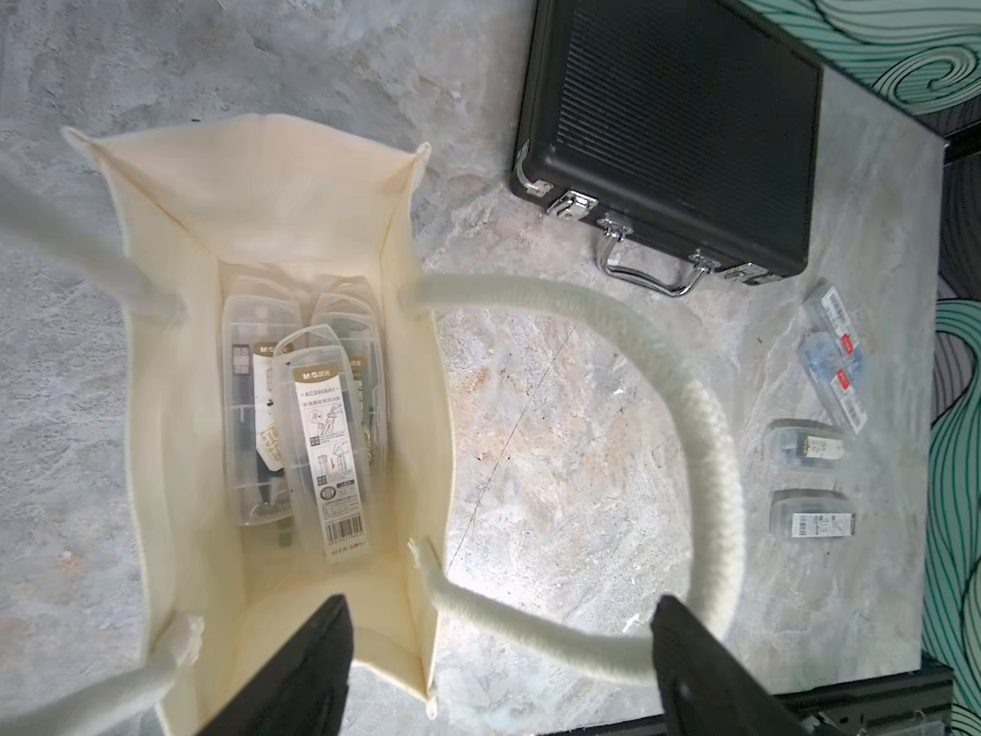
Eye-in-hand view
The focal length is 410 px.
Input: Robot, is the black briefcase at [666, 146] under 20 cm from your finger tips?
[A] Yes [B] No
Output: B
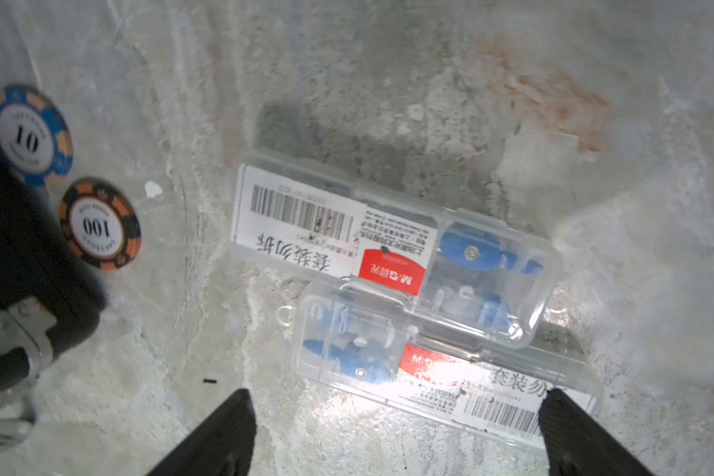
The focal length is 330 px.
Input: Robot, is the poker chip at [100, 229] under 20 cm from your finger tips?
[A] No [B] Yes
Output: B
